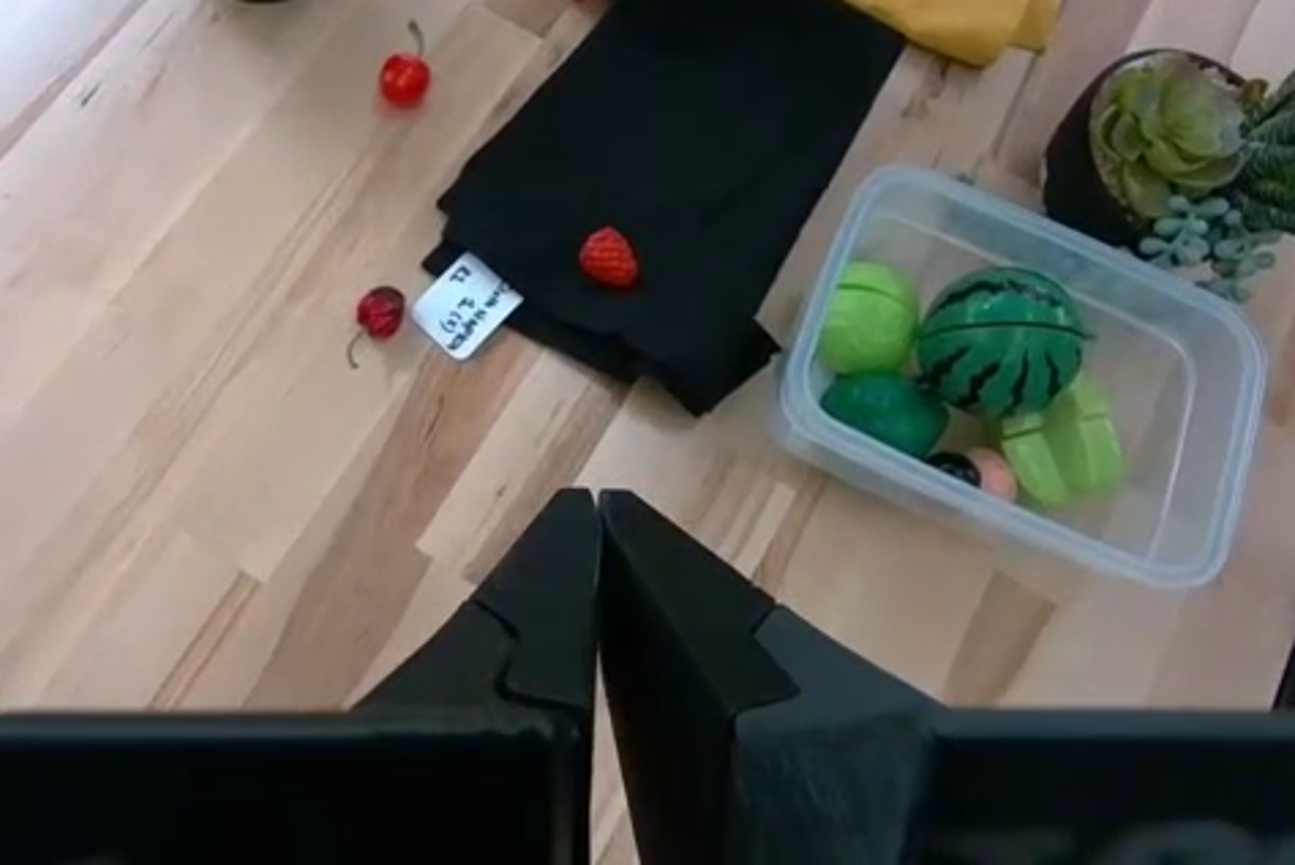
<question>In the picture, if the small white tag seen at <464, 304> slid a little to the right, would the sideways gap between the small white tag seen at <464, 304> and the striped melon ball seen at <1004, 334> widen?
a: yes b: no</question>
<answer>b</answer>
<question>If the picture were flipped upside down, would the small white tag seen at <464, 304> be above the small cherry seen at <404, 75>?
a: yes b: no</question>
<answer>a</answer>
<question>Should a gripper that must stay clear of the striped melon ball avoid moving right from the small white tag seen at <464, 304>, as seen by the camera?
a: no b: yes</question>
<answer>b</answer>
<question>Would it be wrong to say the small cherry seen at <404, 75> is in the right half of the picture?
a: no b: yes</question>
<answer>b</answer>
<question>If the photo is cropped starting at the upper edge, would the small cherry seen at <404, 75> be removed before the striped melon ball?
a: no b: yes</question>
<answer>b</answer>
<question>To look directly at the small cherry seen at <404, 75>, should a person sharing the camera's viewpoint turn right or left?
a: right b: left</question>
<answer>b</answer>
